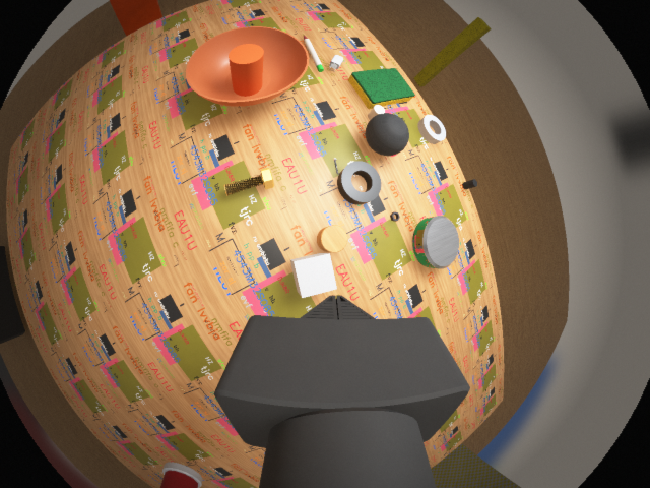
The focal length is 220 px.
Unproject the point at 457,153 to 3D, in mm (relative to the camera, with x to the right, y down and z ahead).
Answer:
(1083, -743, 1452)

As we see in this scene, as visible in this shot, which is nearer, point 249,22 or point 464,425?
point 249,22

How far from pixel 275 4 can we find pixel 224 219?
0.528 metres

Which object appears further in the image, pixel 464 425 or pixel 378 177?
pixel 464 425

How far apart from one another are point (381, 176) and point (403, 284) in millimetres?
173

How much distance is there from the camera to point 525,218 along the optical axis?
176.6 cm

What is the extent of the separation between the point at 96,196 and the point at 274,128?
0.312 metres

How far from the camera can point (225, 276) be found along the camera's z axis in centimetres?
26.2

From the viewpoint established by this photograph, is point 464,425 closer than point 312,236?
No

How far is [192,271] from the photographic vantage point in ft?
0.819

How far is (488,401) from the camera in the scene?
417 mm

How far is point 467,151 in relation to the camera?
1.492 metres

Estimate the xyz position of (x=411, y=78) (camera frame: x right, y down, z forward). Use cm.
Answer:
(73.4, -139.5, 137.6)

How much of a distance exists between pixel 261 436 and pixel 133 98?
48.1cm

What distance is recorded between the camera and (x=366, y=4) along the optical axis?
1.332m

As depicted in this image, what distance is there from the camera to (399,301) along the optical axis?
32.5 cm

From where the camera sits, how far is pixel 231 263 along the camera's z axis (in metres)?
0.264
